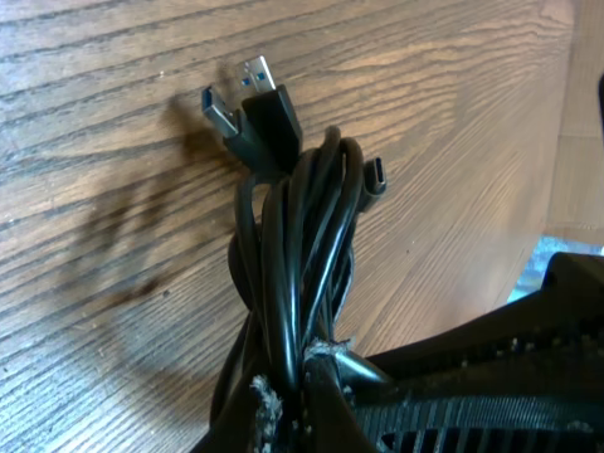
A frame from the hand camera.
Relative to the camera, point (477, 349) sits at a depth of 10.7 cm.
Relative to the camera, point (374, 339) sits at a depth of 29.6 cm.
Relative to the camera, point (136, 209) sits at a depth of 13.3 cm.
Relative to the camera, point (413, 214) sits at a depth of 30.8 cm.
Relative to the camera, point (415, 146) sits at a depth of 29.0 cm.
